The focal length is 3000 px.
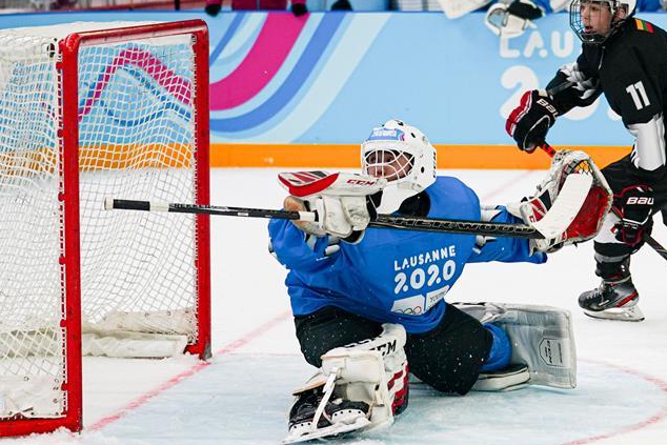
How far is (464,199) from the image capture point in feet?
24.4

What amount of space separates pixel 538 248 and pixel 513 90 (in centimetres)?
939

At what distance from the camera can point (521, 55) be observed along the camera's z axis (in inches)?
660

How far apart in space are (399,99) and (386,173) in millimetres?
10104

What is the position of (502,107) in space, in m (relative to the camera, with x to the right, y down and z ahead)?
(0.95, -0.65, 16.91)

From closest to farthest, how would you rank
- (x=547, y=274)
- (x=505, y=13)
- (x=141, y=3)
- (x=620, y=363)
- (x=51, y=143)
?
(x=51, y=143) → (x=620, y=363) → (x=547, y=274) → (x=505, y=13) → (x=141, y=3)

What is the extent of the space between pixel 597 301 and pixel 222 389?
2.39 m

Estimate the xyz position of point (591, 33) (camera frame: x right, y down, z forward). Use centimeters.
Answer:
(79, -58, 915)

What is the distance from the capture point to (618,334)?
31.1 ft

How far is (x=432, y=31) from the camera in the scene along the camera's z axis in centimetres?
1699

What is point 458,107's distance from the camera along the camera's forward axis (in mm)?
17010

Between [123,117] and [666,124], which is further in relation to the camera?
[123,117]

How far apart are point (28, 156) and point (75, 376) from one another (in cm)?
96

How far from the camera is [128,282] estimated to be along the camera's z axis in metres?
9.04

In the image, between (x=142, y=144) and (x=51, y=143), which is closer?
(x=51, y=143)

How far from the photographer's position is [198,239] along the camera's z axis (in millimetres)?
8714

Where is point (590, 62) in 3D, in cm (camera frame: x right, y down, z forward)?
(82, -51, 956)

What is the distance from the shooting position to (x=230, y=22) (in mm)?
17253

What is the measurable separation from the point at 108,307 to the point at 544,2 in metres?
8.18

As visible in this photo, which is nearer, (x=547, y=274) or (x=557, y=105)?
(x=557, y=105)

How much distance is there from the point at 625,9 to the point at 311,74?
8.15 meters

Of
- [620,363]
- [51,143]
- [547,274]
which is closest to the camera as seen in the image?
[51,143]

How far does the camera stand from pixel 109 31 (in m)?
7.44
